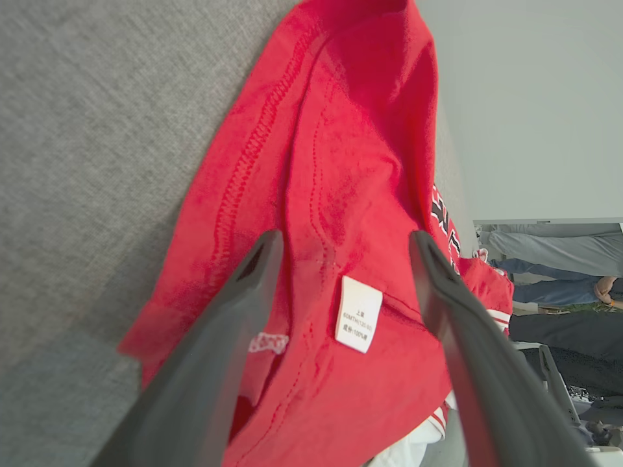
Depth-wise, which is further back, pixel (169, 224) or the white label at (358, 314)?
The white label at (358, 314)
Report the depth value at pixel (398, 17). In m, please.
Roughly 0.117 m
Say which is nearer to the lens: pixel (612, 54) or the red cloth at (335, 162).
The red cloth at (335, 162)
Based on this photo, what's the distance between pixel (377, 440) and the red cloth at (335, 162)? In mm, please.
Roughly 161 mm
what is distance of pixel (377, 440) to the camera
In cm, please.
Roughly 18.4 cm
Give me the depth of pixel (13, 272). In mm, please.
Roughly 67 mm
